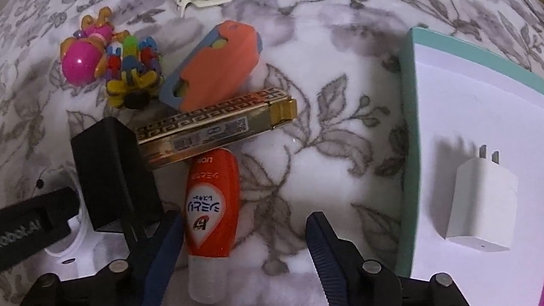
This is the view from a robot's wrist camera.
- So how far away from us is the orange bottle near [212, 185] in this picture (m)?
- I'd estimate 0.119 meters.
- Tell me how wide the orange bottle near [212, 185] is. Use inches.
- Approximately 0.9 inches.
